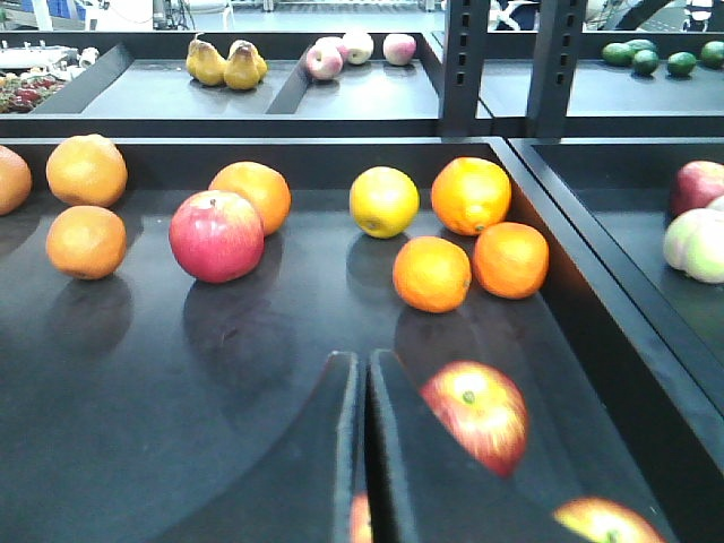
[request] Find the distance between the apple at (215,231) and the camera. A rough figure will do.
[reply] 21 inches
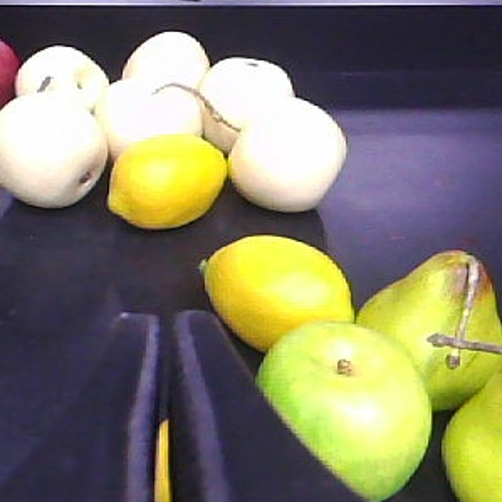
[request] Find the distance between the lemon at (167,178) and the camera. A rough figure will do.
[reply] 22 inches
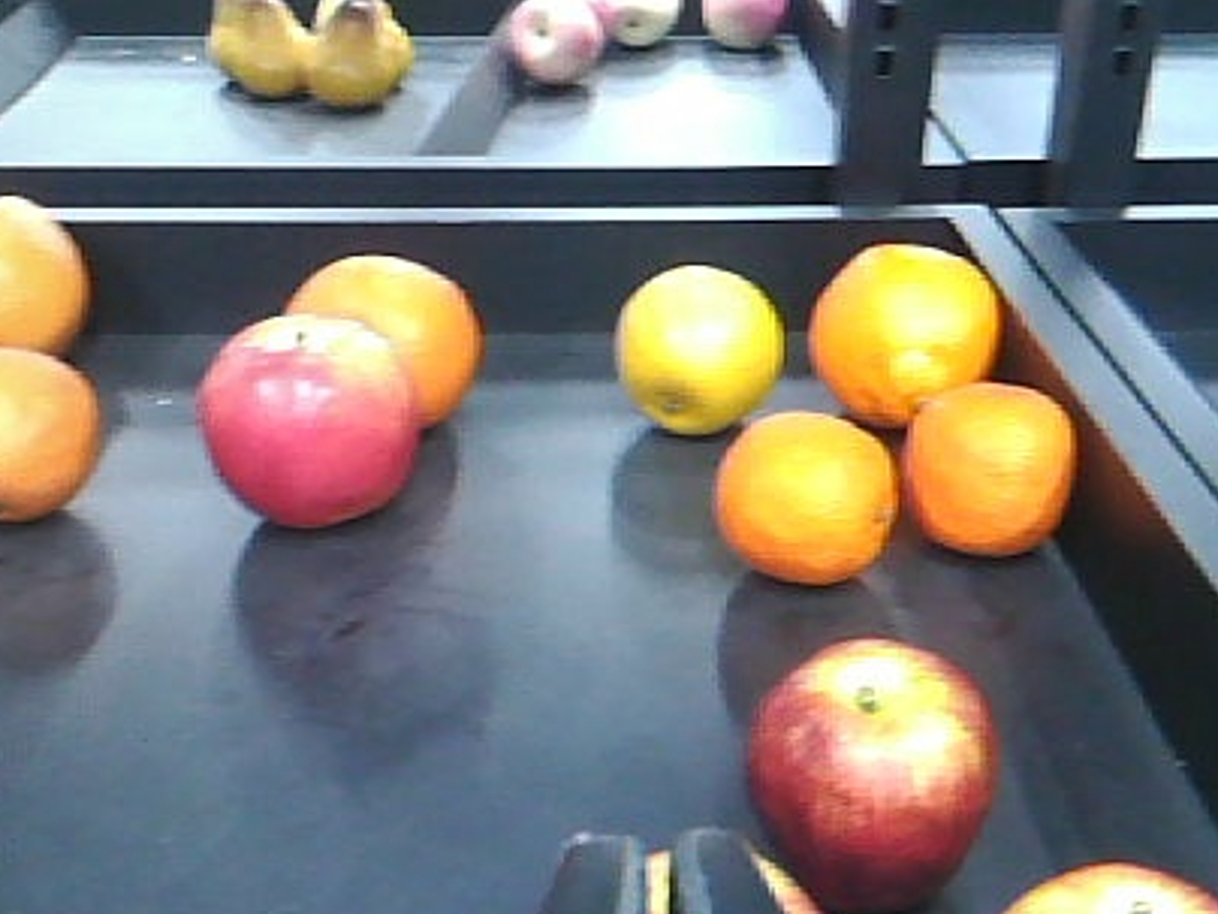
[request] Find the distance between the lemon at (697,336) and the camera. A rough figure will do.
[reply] 29 inches
